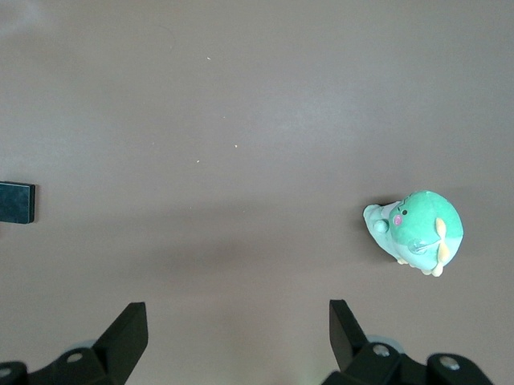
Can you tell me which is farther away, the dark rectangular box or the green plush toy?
the dark rectangular box
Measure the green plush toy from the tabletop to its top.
about 17.3 cm
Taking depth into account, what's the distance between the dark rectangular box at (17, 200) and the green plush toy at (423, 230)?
about 77.5 cm
